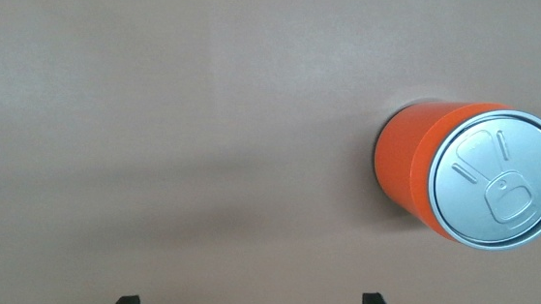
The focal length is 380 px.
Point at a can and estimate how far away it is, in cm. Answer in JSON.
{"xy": [480, 170], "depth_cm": 42.4}
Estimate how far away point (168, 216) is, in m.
0.642
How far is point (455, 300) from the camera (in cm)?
67.2
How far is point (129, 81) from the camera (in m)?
0.603
